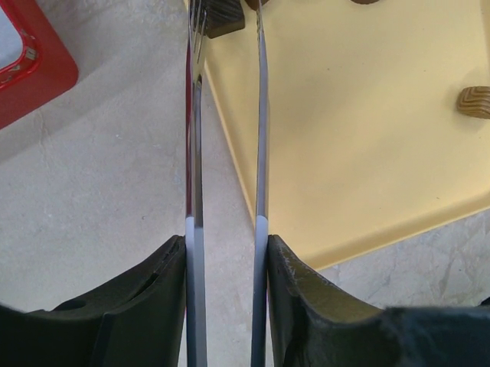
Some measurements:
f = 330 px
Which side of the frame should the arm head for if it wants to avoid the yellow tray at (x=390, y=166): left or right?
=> Left.
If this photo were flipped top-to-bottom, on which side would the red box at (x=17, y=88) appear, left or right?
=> Left.
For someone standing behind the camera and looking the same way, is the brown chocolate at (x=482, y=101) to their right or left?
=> Right.
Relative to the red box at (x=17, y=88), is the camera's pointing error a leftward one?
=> No.
